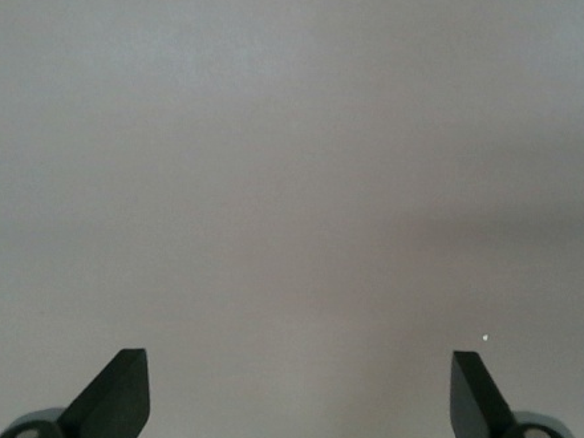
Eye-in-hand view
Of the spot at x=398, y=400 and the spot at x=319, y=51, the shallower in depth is the spot at x=319, y=51.
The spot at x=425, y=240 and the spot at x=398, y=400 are 21.8 cm apart.
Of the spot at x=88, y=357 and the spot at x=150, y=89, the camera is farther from the spot at x=88, y=357.
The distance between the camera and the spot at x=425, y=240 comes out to 61.6 cm.
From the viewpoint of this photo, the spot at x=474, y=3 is 54.0 cm away.
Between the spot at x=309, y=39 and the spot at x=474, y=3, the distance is 18.7 cm.
